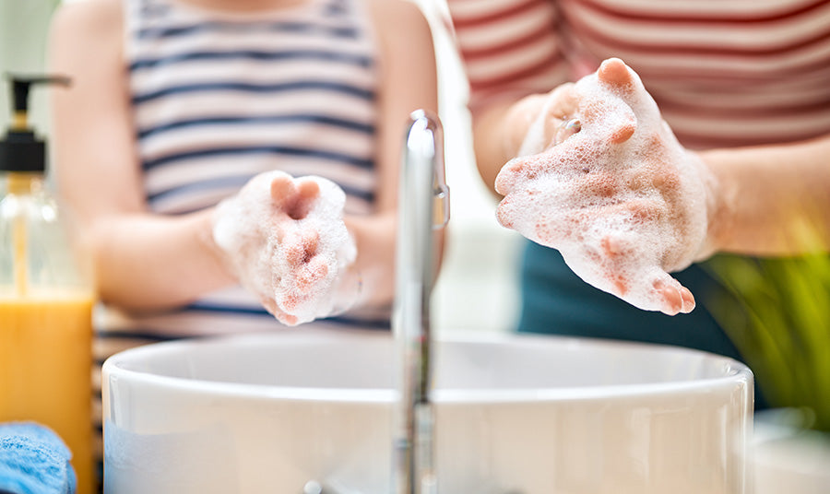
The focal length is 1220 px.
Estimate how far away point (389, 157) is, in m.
1.171
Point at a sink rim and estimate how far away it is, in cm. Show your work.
Pixel: (438, 394)
Opposite edges: (101, 370), (752, 375)
Apparent span = √((752 − 101)² + (375 − 370)²) = 651 px
Real span ≈ 37.1 cm
Distance = focal length × real span / apparent span = 1220 × 37.1 / 651 = 69.5 cm
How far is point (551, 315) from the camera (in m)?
1.341
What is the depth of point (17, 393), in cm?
86.6
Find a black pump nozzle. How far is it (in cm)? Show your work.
Pixel: (26, 86)
Opposite edges: (12, 97), (68, 77)
Apparent span = √((68 − 12)² + (97 − 77)²) = 59 px
Real span ≈ 4.4 cm
Distance = focal length × real span / apparent span = 1220 × 4.4 / 59 = 91.0 cm
